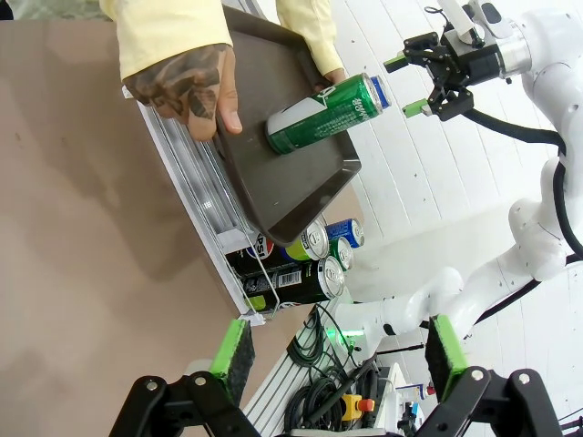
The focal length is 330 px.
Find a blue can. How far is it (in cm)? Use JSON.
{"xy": [349, 228], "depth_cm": 52.9}
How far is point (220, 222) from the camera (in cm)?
46.8
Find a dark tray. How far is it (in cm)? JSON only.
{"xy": [284, 191], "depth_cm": 40.2}
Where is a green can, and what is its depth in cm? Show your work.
Pixel: (341, 249)
Edges: (337, 239), (347, 269)
Span in pixels = sqrt((347 - 337)^2 + (269 - 239)^2) = 32 px
True span: about 4.7 cm
Distance from the camera = focal length * true span / span in pixels = 330 * 4.7 / 32 = 48.5 cm
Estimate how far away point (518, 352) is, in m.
1.60
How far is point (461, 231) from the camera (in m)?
1.78
